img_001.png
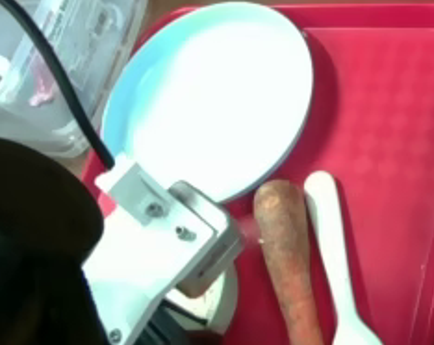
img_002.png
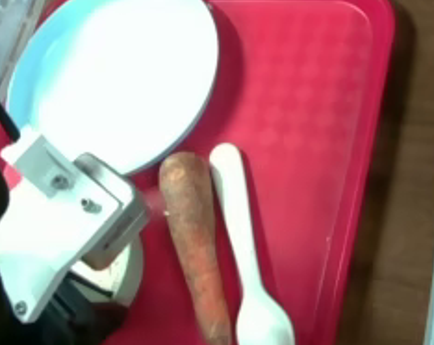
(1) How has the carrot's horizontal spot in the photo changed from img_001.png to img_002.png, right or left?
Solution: left
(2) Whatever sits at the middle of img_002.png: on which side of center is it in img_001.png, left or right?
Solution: right
